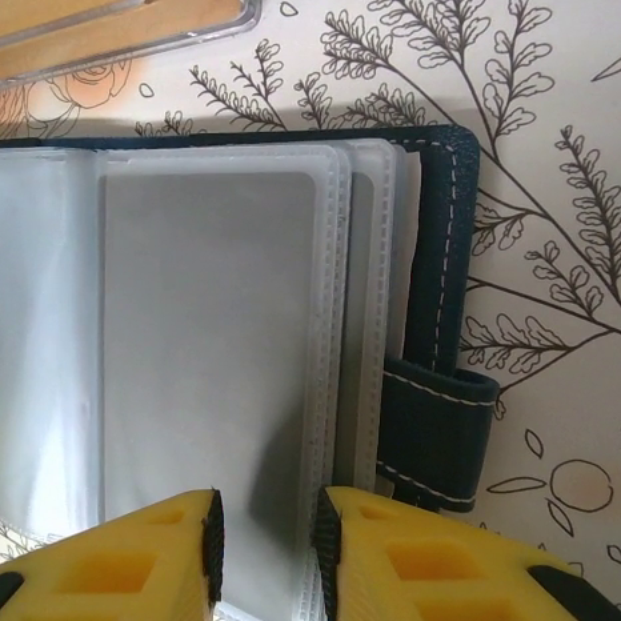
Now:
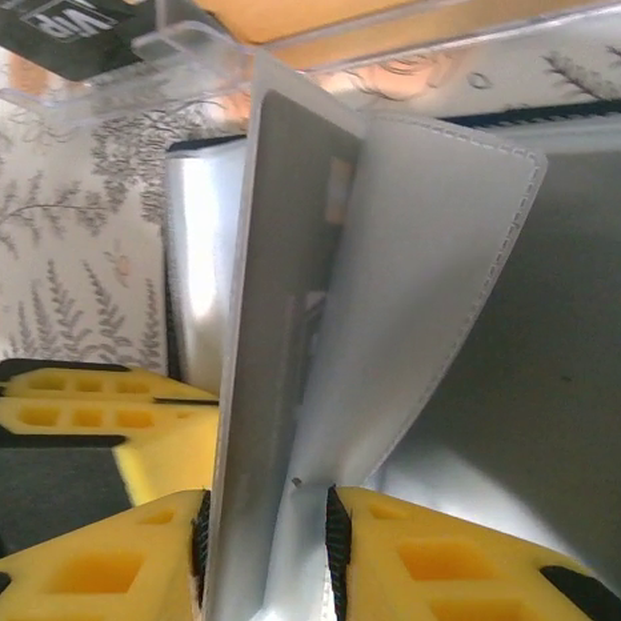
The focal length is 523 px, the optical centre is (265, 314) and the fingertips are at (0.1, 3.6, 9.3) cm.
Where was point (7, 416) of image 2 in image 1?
out of view
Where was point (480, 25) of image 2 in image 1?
[142, 39]
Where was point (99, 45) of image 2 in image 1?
out of view
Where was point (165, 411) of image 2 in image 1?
out of view
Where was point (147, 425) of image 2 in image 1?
out of view
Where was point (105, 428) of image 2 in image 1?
out of view
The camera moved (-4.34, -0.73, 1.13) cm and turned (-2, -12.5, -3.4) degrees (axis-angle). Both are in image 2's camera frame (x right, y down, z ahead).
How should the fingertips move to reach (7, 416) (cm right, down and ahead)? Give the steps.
In image 1: out of view, so can't triangulate
Depth by eye ≈ 12.9 cm
Right of the camera = (x - centre x) * depth / focal length = (7 - 265) * 12.9 / 523 = -6.4 cm
Down from the camera = (y - centre y) * depth / focal length = (416 - 314) * 12.9 / 523 = 2.5 cm
From the fingertips = (right, down, depth) - fingertips = (-6.4, 2.5, 12.9) - (0.1, 3.6, 9.3) = (-6.5, -1.1, 3.6) cm
Would the fingertips close on that exact spot? no
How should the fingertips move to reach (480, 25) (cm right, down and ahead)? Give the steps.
In image 1: (142, 39)
Lens distortion: small
Corrected for the turn = (142, 39) rotated by (2, 12.5, 3.4) degrees = (274, 19)
Parallax in x = 274 - 480 = -206 px
Pixels from centre = 274 - 265 = 9 px
Depth = (focal length * move right - pixels from centre * move ahead) / parallax = (523 * (-4.34) - 9 * 1.13) / (-206) = (-2269.82 - 10.17) / (-206) = -2279.99 / (-206) = 11.1 cm
Right of the camera = (x - centre x) * depth / focal length = (480 - 265) * 11.1 / 523 = 4.6 cm
Down from the camera = (y - centre y) * depth / focal length = (25 - 314) * 11.1 / 523 = -6.1 cm
From the fingertips = (right, down, depth) - fingertips = (4.6, -6.1, 11.1) - (0.1, 3.6, 9.3) = (4.5, -9.7, 1.8) cm
Would the fingertips close on that exact spot? no
